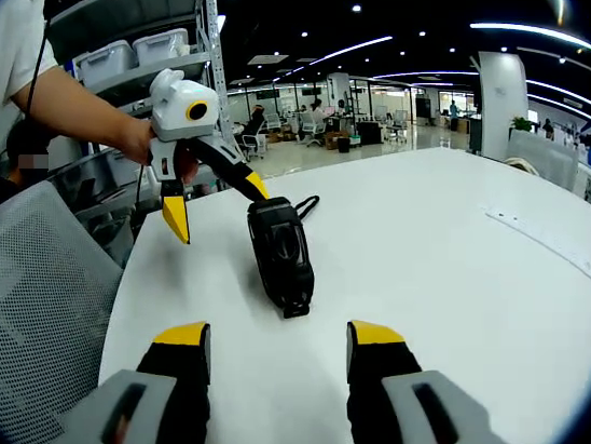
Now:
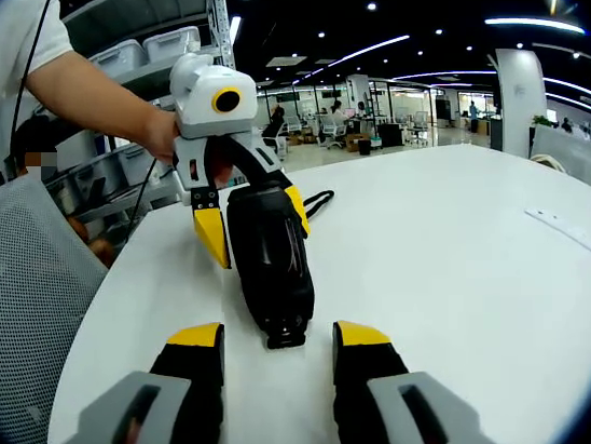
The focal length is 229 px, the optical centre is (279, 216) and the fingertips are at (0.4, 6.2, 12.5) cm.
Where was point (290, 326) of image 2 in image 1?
[299, 300]
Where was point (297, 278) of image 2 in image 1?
[301, 266]
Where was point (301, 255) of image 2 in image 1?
[305, 251]
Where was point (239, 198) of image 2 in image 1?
[260, 211]
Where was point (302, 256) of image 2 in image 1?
[306, 252]
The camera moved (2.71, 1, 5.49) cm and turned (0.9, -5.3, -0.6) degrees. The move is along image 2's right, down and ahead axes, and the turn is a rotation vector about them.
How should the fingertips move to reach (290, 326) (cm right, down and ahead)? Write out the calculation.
Same point in image 1: (299, 300)
Lens distortion: small
With the camera's turn undone = (299, 300) rotated by (-0.9, 5.3, 0.6) degrees = (320, 305)
Shift in x = 320 - 290 = 30 px
Pixels from centre = 320 - 279 = 41 px
Depth = (focal length * move right - pixels from centre * move ahead) / shift = (229 * 2.71 - 41 * 5.49) / 30 = (620.59 - 225.09) / 30 = 395.5 / 30 = 13.2 cm
Right of the camera ~ 0.7 cm
Down from the camera ~ 6.9 cm
Offset = (right, down, depth) - fingertips = (0.7, 6.9, 13.2) - (0.4, 6.2, 12.5) = (0.3, 0.7, 0.7) cm
Between the fingers? maybe
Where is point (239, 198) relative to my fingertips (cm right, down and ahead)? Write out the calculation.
Same point in image 1: (260, 211)
Lens distortion: small
With the camera's turn undone = (260, 211) rotated by (-0.9, 5.3, 0.6) degrees = (281, 215)
Shift in x = 281 - 239 = 42 px
Pixels from centre = 281 - 279 = 2 px
Depth = (focal length * move right - pixels from centre * move ahead) / shift = (229 * 2.71 - 2 * 5.49) / 42 = (620.59 - 10.98) / 42 = 609.61 / 42 = 14.5 cm
Right of the camera = (x - centre x) * depth / focal length = (239 - 279) * 14.5 / 229 = -2.5 cm
Down from the camera = (y - centre y) * depth / focal length = (198 - 216) * 14.5 / 229 = -1.1 cm
Offset = (right, down, depth) - fingertips = (-2.5, -1.1, 14.5) - (0.4, 6.2, 12.5) = (-2.9, -7.3, 2.0) cm
Between the fingers? no
